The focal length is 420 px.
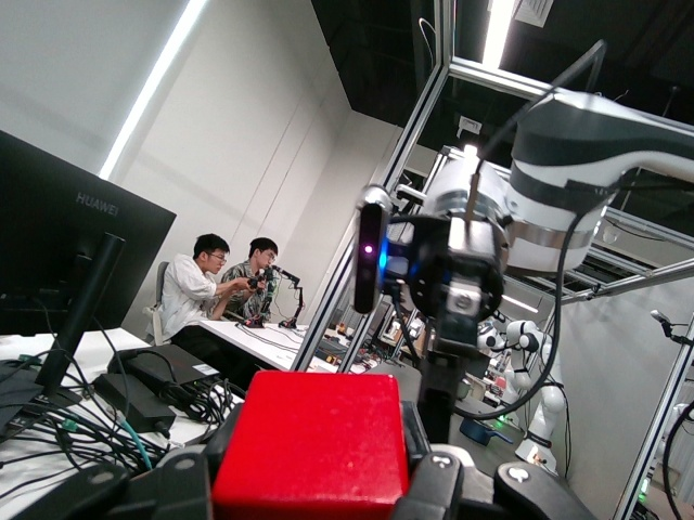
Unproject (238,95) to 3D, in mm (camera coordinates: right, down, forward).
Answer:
(-886, -1333, 3298)

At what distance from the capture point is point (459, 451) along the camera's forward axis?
0.249 metres

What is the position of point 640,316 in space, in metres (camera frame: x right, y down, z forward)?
(1.518, 0.273, 2.181)

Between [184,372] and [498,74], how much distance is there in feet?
3.921

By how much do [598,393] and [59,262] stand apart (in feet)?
8.182

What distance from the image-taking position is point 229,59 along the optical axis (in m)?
3.076

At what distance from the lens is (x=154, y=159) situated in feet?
9.068

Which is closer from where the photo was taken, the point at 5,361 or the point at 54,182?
the point at 54,182

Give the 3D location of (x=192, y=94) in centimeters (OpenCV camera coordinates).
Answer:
(-108.5, -116.9, 286.9)

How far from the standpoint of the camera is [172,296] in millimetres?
2482

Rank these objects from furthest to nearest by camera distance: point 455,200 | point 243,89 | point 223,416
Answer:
point 243,89 → point 223,416 → point 455,200

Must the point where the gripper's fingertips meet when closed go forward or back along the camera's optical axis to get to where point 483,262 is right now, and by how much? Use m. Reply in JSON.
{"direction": "forward", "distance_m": 0.198}

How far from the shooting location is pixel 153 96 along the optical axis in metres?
2.578

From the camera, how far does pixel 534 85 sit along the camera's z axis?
1172 millimetres

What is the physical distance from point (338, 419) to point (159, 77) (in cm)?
297.1

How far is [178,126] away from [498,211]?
2.913m

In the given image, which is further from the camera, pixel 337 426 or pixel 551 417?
pixel 551 417

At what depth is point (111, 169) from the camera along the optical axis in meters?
2.494

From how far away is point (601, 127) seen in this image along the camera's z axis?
35.1 cm

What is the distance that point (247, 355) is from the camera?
194.5 cm

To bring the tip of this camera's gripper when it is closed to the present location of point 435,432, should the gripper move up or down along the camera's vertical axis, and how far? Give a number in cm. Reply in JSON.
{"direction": "down", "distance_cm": 9.4}

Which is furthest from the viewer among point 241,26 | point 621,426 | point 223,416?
point 241,26

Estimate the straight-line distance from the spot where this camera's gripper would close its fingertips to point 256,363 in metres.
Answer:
1.856

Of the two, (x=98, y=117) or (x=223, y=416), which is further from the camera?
(x=98, y=117)

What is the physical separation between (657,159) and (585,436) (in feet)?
7.516

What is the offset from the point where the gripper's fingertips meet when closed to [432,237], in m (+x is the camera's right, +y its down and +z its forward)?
(0.086, -0.087, 0.226)

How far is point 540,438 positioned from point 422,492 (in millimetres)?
2547
